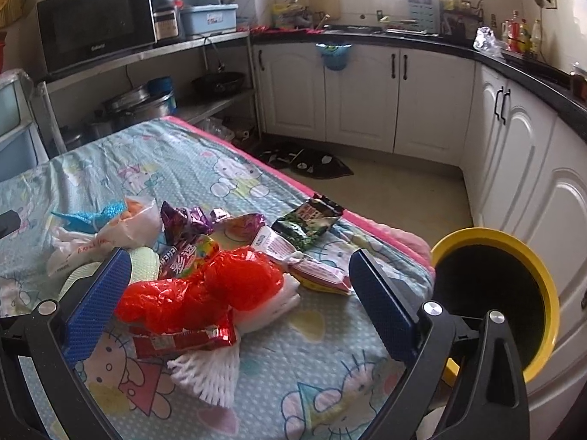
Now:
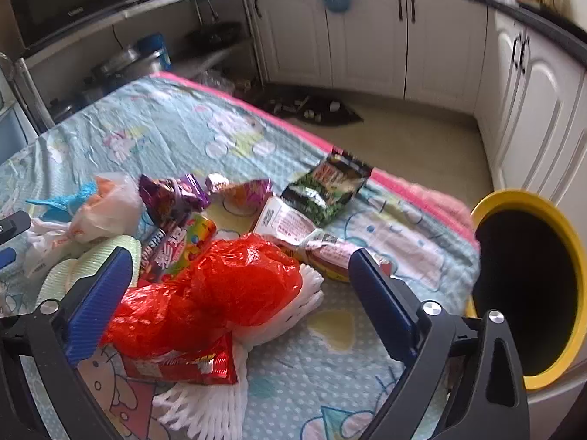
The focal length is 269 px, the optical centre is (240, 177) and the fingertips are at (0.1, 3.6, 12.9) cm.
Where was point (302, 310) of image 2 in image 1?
[284, 307]
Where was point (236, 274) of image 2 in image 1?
[238, 270]
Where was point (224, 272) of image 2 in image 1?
[230, 267]
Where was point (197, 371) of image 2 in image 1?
[206, 337]
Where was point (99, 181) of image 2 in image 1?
[129, 202]
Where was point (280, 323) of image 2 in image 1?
[267, 315]
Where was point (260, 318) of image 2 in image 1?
[254, 305]
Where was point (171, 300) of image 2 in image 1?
[188, 287]
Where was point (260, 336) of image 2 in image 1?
[251, 323]
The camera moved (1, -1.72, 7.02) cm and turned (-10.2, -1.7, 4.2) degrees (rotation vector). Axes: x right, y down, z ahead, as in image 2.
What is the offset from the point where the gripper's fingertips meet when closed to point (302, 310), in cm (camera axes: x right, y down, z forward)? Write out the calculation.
In image 1: (284, 307)
Lens distortion: significant, but it mostly cancels in the depth
Without the rotation = (284, 307) rotated by (10.2, 1.7, -4.2) degrees = (296, 249)
Shift in y = 249 - 310 = -61 px
Pixels from centre = 249 - 177 = 72 px
Depth = (focal length * move down - pixels from centre * move ahead) / shift = (269 * (-1.72) - 72 * 7.02) / (-61) = (-462.68 - 505.44) / (-61) = -968.12 / (-61) = 15.9 cm
Right of the camera ~ 4.1 cm
Down from the camera ~ 8.8 cm
Offset = (right, down, depth) - fingertips = (4.1, 8.8, 15.9) - (0.1, 3.6, 12.9) = (4.0, 5.2, 3.0) cm
Would the fingertips close on that exact spot? no
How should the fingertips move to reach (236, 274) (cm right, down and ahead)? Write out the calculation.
In image 1: (238, 270)
Lens distortion: small
Without the rotation = (238, 270) rotated by (10.2, 1.7, -4.2) degrees = (251, 219)
Shift in y = 219 - 274 = -55 px
Pixels from centre = 219 - 177 = 42 px
Depth = (focal length * move down - pixels from centre * move ahead) / shift = (269 * (-1.72) - 42 * 7.02) / (-55) = (-462.68 - 294.84) / (-55) = -757.52 / (-55) = 13.8 cm
Right of the camera ~ -0.3 cm
Down from the camera ~ 5.3 cm
Offset = (right, down, depth) - fingertips = (-0.3, 5.3, 13.8) - (0.1, 3.6, 12.9) = (-0.4, 1.7, 0.9) cm
Would the fingertips close on that exact spot? maybe
